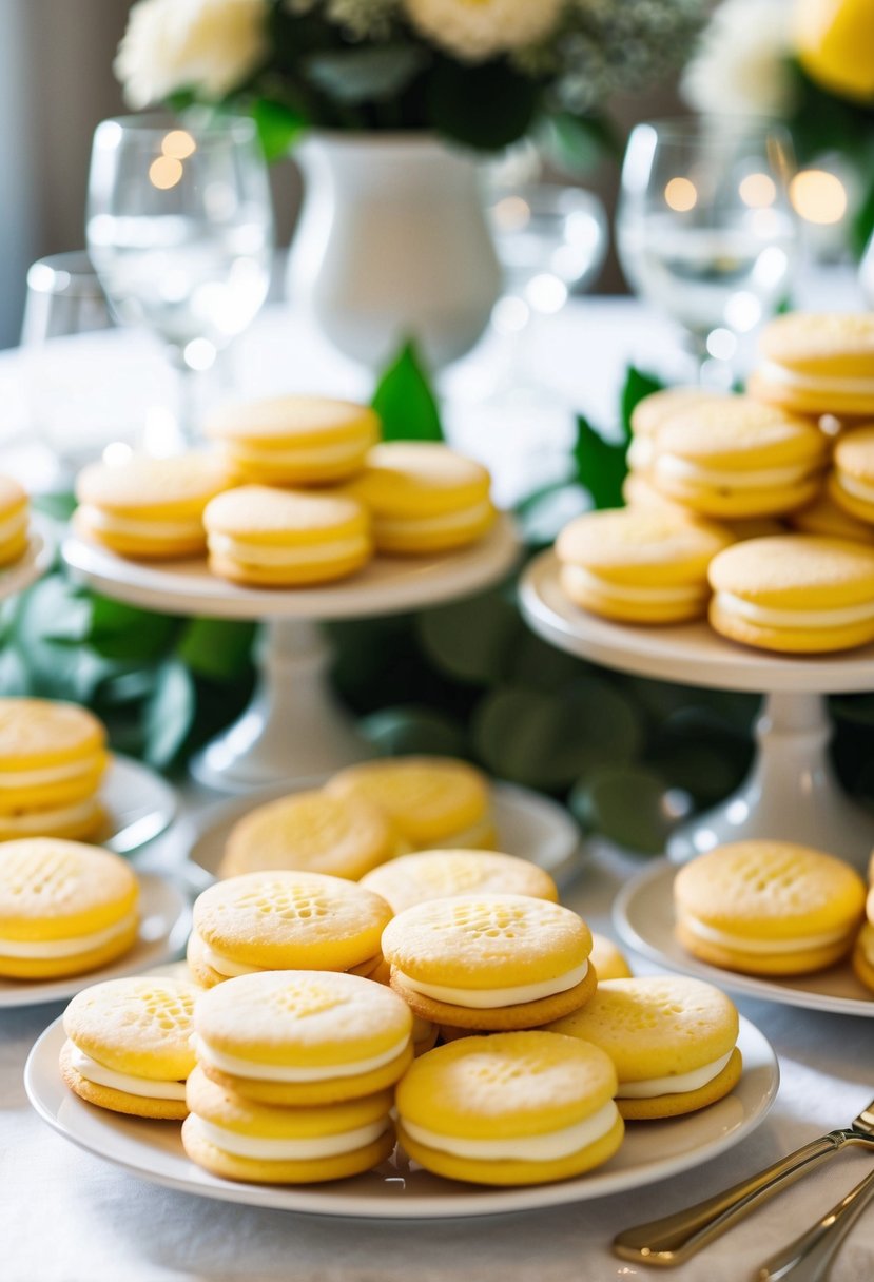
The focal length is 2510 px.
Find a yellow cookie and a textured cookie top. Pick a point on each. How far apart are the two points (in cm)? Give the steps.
Yellow cookie: at (510, 1108), depth: about 79.6 cm
Textured cookie top: at (303, 1016), depth: about 80.4 cm
Difference in the image plane: about 7.2 cm
Depth difference = 80.4 - 79.6 = 0.8 cm
Distance = sqrt(difference in the image plane^2 + depth difference^2) = sqrt(7.2^2 + 0.8^2) = 7.2 cm
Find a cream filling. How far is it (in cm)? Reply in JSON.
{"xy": [522, 1141], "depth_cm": 79.7}
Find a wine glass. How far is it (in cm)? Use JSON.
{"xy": [180, 232], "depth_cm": 123.3}
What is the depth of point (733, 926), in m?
0.947
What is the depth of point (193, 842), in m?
1.120
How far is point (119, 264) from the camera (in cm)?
124.4
